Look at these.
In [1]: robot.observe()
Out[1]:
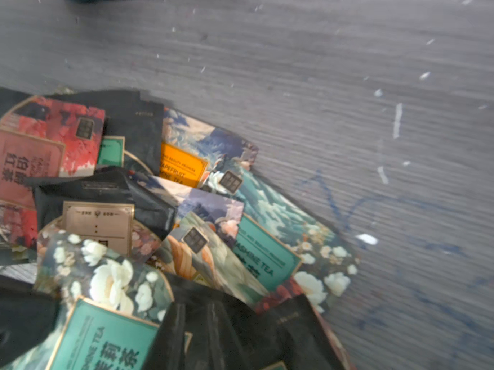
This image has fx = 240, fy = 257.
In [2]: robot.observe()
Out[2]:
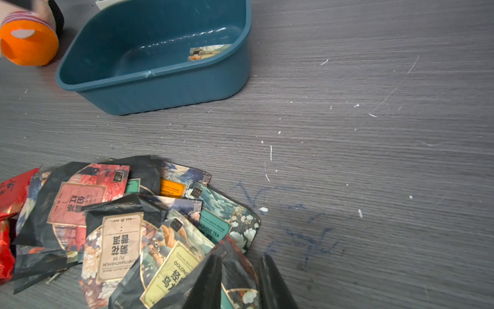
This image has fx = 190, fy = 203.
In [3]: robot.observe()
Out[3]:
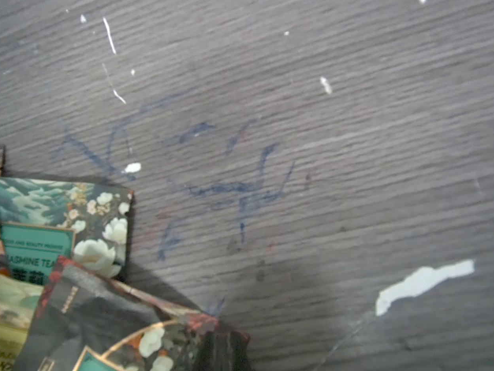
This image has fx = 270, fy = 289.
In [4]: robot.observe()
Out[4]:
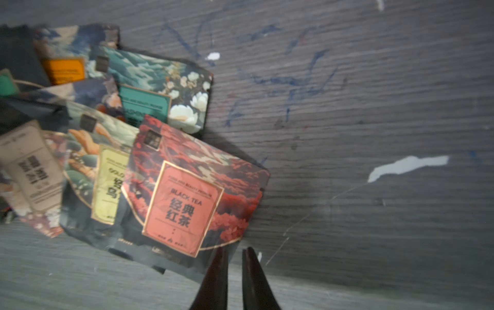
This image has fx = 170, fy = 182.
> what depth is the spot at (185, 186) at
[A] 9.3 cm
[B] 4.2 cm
[A] 9.3 cm
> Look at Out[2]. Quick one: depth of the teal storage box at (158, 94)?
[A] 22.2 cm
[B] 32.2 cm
[A] 22.2 cm
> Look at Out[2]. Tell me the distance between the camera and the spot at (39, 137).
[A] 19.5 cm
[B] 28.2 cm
[B] 28.2 cm
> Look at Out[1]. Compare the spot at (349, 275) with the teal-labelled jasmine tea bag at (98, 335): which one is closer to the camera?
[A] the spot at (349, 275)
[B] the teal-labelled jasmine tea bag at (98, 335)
[B] the teal-labelled jasmine tea bag at (98, 335)
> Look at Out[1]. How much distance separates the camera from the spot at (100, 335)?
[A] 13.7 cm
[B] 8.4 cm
[B] 8.4 cm
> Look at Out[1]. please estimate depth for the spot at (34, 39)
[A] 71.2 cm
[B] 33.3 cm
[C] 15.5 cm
[C] 15.5 cm
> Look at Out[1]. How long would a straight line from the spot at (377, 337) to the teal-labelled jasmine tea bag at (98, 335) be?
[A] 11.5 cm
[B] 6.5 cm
[A] 11.5 cm
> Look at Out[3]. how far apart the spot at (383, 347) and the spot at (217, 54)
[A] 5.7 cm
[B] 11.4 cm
[B] 11.4 cm
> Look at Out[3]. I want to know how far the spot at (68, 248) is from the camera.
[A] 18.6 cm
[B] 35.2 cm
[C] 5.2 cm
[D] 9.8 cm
[D] 9.8 cm
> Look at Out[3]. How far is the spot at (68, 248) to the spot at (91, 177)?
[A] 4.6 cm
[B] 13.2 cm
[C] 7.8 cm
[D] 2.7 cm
[D] 2.7 cm
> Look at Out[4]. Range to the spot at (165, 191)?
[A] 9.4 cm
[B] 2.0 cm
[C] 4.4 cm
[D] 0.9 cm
[A] 9.4 cm
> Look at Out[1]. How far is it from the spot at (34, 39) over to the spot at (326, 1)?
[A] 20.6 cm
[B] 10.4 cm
[A] 20.6 cm
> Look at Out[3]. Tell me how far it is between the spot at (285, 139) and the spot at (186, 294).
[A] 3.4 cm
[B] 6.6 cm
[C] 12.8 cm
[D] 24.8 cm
[B] 6.6 cm
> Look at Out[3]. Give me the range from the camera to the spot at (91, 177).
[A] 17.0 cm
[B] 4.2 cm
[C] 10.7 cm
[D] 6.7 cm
[C] 10.7 cm
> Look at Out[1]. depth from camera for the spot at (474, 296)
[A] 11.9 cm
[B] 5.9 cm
[A] 11.9 cm
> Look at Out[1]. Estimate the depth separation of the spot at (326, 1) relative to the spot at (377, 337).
2.4 cm.
